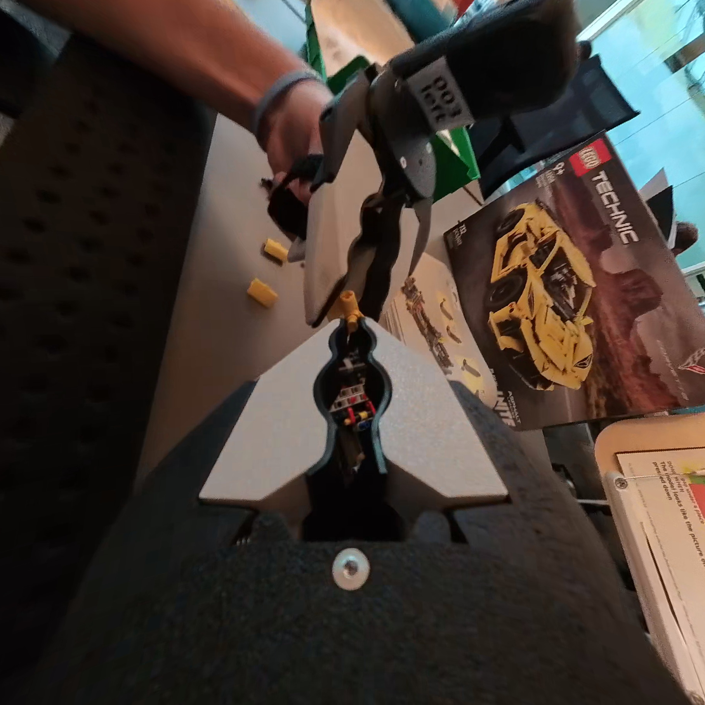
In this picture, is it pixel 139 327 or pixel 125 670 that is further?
pixel 139 327

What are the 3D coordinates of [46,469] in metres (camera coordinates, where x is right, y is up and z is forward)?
(-0.140, -0.054, 0.146)

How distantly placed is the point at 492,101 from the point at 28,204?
259 millimetres

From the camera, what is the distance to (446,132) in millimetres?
522

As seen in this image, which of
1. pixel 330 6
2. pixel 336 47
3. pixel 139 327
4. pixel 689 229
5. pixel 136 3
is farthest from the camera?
pixel 689 229

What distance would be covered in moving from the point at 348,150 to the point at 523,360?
425mm

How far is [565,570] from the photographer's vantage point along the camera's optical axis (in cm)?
5.2

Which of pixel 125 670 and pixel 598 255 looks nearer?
pixel 125 670

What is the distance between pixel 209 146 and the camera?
11.13 inches

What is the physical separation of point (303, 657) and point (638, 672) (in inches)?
1.79

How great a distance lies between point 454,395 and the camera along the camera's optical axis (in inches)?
3.50

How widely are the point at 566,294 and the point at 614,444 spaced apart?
0.684 ft

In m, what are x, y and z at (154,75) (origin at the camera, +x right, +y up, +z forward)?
(-0.159, 0.223, 0.256)

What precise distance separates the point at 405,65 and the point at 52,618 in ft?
1.064

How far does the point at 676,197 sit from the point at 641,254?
4.319 m

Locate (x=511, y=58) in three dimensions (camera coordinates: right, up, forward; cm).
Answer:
(7.6, 13.9, 14.7)

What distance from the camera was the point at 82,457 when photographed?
15.5 cm

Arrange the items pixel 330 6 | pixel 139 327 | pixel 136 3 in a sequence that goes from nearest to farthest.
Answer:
pixel 139 327 → pixel 136 3 → pixel 330 6

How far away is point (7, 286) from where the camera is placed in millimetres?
158

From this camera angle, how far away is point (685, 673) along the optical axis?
29.4 cm

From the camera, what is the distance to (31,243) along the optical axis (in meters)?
0.169

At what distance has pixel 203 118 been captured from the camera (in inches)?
11.10

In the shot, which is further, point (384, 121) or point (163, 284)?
point (163, 284)
